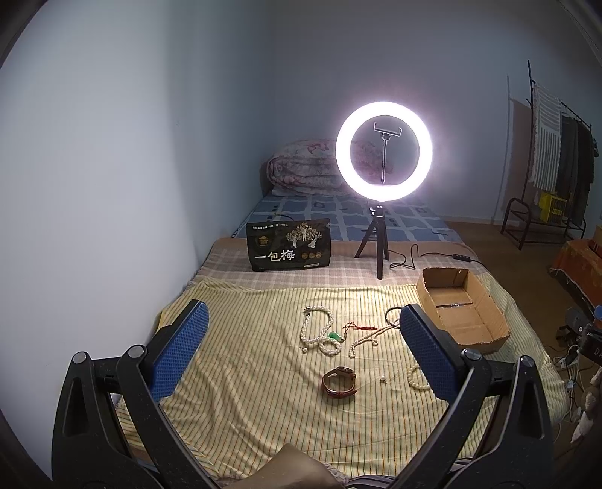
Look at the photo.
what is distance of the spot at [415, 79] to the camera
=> 138.2cm
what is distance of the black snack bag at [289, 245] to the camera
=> 65.4cm
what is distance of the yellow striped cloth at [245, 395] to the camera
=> 32.5cm
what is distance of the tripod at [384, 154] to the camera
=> 53.7cm
